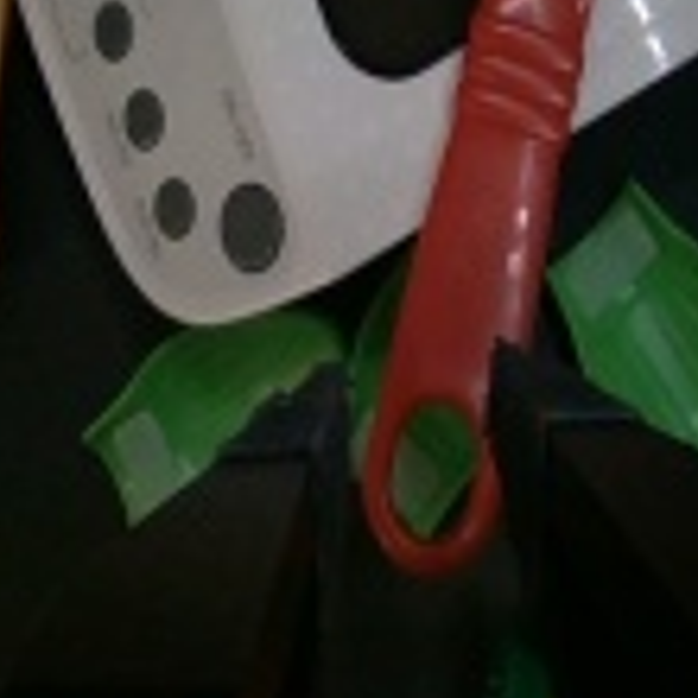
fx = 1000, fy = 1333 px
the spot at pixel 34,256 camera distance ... 0.224 metres
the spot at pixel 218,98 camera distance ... 0.193 metres
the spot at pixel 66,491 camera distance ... 0.225 metres
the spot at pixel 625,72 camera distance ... 0.192 metres
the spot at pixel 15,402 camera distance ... 0.225 metres
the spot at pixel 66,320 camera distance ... 0.224 metres
